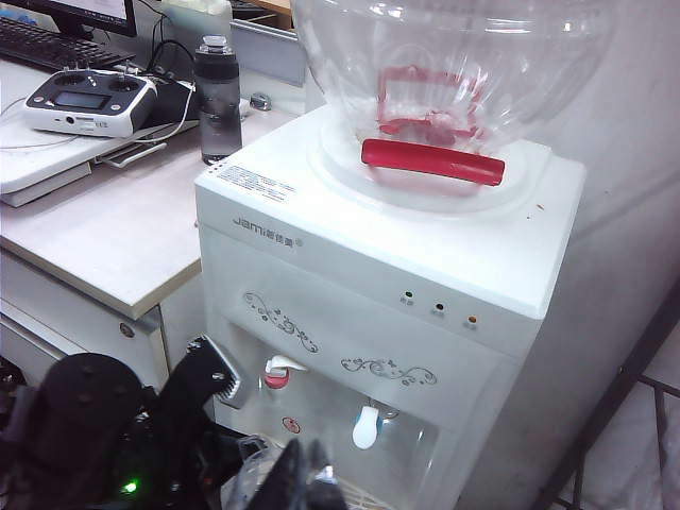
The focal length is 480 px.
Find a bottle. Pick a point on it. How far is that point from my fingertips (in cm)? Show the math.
Where the fingertips would meet: at (301, 441), depth ≈ 9.6 cm
Bottle: at (216, 66), depth ≈ 75.5 cm
Ahead = object depth - fingertip depth = 75.5 - 9.6 = 65.9 cm
Right of the fingertips ≈ -19.3 cm
Down from the fingertips ≈ -32.8 cm
Total distance = √(ahead² + right² + down²) = √(65.9² + (-19.3)² + (-32.8)²) = 76.1 cm
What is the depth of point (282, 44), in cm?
99.0
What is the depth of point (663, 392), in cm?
61.2
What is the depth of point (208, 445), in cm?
40.0
